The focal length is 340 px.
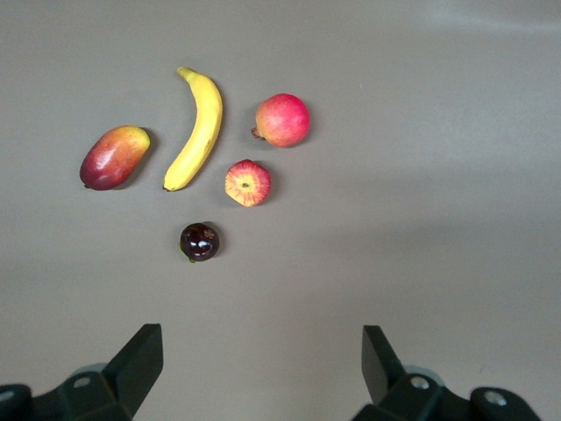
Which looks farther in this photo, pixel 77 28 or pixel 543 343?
pixel 543 343

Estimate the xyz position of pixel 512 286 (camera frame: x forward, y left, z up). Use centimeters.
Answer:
(56.8, -38.6, -12.2)

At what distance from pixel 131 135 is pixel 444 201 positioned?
1.644 ft

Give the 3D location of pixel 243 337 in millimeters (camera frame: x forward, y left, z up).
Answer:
(587, 69, -213)

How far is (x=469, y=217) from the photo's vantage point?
55.4cm

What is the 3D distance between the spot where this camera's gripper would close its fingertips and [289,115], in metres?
0.365

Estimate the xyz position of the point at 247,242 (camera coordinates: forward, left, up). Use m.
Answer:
(0.565, 0.059, -0.047)

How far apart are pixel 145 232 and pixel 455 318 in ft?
1.784

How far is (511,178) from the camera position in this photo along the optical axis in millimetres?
545

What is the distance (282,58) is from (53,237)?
1.573 ft

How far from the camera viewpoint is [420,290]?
22.51 inches

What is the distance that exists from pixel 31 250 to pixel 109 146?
9.65 inches

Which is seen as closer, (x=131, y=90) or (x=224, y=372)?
(x=131, y=90)

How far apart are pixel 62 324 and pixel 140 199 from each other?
0.872ft

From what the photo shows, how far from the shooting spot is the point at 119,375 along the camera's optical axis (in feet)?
0.376

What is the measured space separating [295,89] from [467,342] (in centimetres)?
51.5

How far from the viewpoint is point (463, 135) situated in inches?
21.17

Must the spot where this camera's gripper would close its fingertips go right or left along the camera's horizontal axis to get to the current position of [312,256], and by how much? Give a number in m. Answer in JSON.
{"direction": "right", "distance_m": 0.059}

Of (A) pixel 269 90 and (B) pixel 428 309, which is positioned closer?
(A) pixel 269 90

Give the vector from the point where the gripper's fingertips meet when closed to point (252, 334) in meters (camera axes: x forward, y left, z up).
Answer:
(0.422, 0.044, -0.146)

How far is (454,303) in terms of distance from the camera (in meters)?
0.574

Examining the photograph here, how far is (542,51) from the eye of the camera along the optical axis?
1.709 ft

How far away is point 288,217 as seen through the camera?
55.8 cm

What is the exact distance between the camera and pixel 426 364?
59.0 centimetres

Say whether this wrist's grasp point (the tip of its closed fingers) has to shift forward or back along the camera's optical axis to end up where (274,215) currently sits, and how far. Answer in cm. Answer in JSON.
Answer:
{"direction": "forward", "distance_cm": 39.4}
